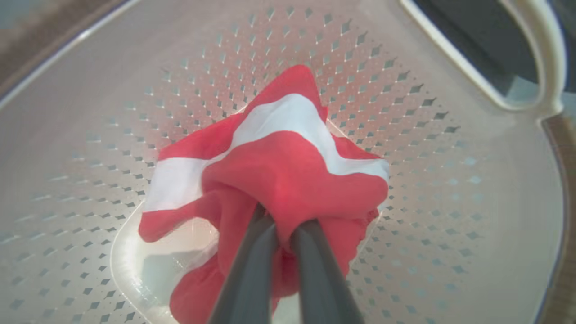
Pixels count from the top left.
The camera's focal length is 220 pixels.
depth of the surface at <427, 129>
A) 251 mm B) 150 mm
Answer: B)
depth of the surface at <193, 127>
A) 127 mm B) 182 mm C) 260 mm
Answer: B)
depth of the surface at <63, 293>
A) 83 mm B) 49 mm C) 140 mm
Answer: C)
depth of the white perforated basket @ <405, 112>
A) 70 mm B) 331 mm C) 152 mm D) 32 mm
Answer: C)
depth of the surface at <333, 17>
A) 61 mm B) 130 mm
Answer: B)
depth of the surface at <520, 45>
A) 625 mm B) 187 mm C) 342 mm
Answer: B)
